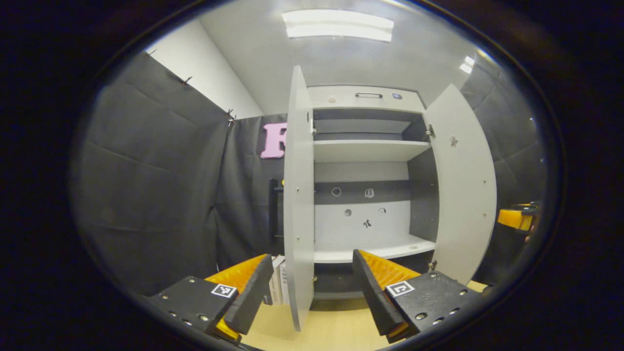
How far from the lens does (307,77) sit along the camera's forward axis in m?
0.95

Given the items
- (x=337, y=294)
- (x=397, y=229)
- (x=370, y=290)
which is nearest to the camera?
(x=370, y=290)

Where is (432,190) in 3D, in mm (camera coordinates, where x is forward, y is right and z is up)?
(269, 271, -30)

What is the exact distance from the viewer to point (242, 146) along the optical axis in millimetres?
564

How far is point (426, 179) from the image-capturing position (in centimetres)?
29.7

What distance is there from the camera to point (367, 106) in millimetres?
297

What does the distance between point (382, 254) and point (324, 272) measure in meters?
0.13

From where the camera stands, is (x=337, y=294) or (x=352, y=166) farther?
(x=352, y=166)

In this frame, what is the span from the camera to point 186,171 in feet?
1.31

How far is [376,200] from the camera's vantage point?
1.325 ft

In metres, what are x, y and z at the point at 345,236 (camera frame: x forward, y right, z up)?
(0.391, 0.096, -0.181)

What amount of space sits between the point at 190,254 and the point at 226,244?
157mm

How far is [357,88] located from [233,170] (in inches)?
20.16

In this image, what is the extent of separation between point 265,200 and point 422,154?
0.51m

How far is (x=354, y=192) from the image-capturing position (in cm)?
41.9

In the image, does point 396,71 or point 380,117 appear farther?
point 396,71

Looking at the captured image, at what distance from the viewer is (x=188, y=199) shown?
39.6cm

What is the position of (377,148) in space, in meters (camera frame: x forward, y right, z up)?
(0.323, 0.149, 0.075)

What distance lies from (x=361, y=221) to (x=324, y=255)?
0.531 ft

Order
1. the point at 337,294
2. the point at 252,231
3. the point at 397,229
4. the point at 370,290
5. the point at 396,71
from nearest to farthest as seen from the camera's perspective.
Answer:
the point at 370,290 → the point at 337,294 → the point at 397,229 → the point at 252,231 → the point at 396,71

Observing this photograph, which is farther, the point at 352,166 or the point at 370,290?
the point at 352,166

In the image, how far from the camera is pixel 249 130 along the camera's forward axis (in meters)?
0.58

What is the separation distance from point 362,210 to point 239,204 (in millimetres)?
411
